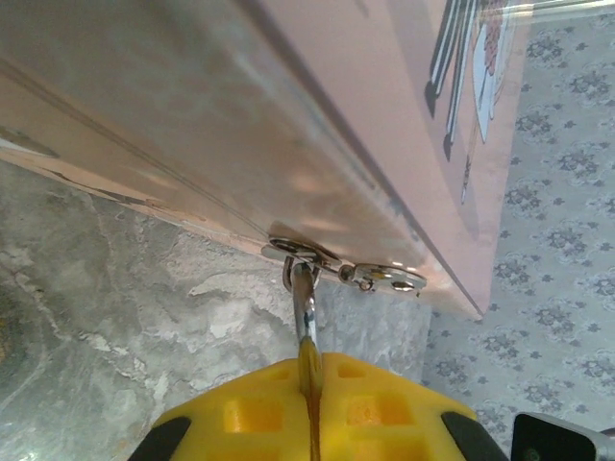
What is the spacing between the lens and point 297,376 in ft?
0.26

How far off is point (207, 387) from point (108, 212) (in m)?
0.08

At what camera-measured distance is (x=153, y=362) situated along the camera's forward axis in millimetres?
124

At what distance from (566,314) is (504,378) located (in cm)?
13.2

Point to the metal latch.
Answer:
(341, 270)

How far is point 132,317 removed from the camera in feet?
0.38

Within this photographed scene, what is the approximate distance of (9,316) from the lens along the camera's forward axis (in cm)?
8.6

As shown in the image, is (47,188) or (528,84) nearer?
(47,188)

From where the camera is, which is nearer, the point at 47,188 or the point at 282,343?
the point at 47,188

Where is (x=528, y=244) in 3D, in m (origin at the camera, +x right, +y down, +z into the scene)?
(0.329, 0.020, 0.570)

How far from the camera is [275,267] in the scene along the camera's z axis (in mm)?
179

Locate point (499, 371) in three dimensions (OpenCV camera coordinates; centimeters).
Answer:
(28.8, 21.6, 57.5)

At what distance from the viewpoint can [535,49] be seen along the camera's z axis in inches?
22.86

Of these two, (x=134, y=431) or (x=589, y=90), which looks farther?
(x=589, y=90)

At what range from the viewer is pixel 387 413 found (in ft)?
0.23

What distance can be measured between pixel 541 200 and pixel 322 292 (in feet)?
1.60

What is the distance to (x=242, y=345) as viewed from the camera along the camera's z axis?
16.5cm

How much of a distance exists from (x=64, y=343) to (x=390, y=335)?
31.5cm
